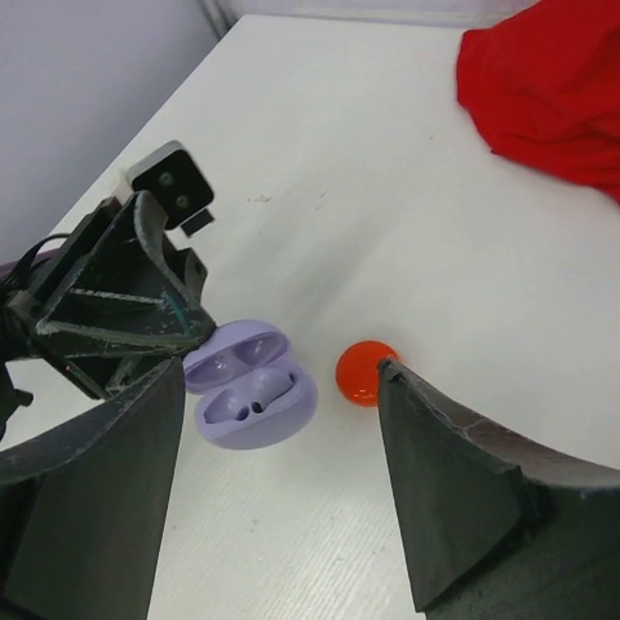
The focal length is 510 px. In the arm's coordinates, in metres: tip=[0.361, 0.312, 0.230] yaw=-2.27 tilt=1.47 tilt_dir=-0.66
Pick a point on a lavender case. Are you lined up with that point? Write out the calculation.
Lavender case: at (258, 399)
Where the gripper would land if lowered vertically: (411, 510)
Error right in the image: about -0.024 m
Error up in the image: about 0.008 m
Image right, in the arm's axes = (cos(yaw), sin(yaw)) = (cos(-2.27), sin(-2.27)) = (-0.644, -0.765)
Image up, in the arm's axes = (-sin(yaw), cos(yaw)) = (0.765, -0.644)
Move = error right * image right + error up * image up = -0.024 * (-0.644, -0.765) + 0.008 * (0.765, -0.644) = (0.022, 0.013) m
Goal = tip + move = (0.361, 0.312) + (0.022, 0.013) = (0.383, 0.325) m
Distance to move = sqrt(0.022^2 + 0.013^2) = 0.026 m
Lined up (within 0.02 m)? 0.026 >= 0.02, so no
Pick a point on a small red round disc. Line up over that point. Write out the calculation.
Small red round disc: at (357, 368)
Where the gripper would land if lowered vertically: (411, 510)
Error right in the image: about -0.022 m
Error up in the image: about 0.093 m
Image right, in the arm's axes = (cos(yaw), sin(yaw)) = (cos(-2.27), sin(-2.27)) = (-0.644, -0.765)
Image up, in the arm's axes = (-sin(yaw), cos(yaw)) = (0.765, -0.644)
Move = error right * image right + error up * image up = -0.022 * (-0.644, -0.765) + 0.093 * (0.765, -0.644) = (0.085, -0.043) m
Goal = tip + move = (0.361, 0.312) + (0.085, -0.043) = (0.446, 0.269) m
Distance to move = sqrt(0.085^2 + (-0.043)^2) = 0.095 m
Lined up already (within 0.02 m)? 0.095 >= 0.02, so no
